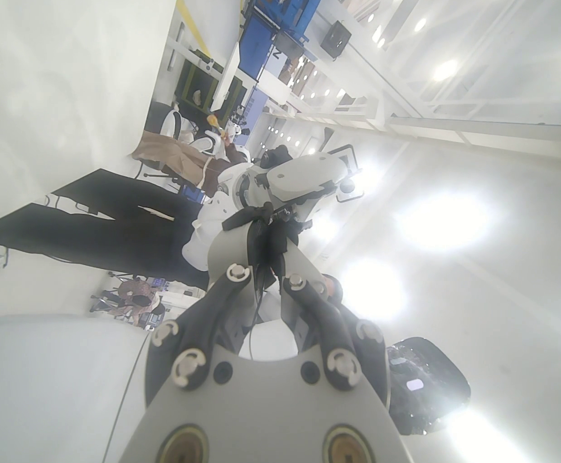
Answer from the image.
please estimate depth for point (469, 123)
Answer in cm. 225.4 centimetres.
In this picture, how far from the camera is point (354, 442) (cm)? 5.0 centimetres.
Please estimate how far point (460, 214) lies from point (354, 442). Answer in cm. 276.6 centimetres.
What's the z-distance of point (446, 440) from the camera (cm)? 176.8 centimetres.
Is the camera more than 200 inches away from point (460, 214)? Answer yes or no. No.
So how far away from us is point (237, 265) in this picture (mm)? 99 millimetres.
